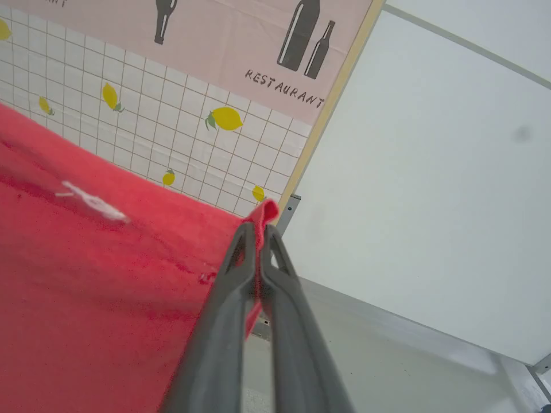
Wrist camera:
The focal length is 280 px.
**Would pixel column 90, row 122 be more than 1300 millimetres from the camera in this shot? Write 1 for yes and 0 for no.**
0

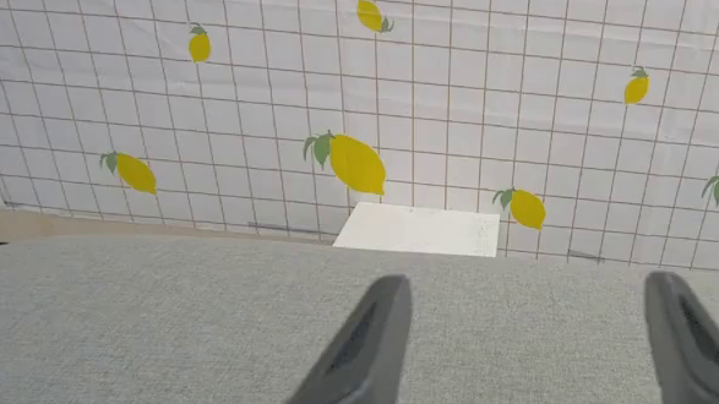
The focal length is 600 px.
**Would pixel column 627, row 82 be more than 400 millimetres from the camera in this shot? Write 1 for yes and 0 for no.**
1

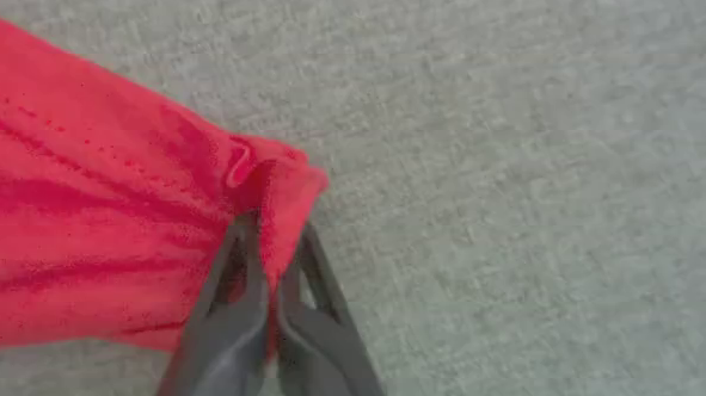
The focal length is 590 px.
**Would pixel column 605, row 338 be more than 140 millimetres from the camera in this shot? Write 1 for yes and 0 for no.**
0

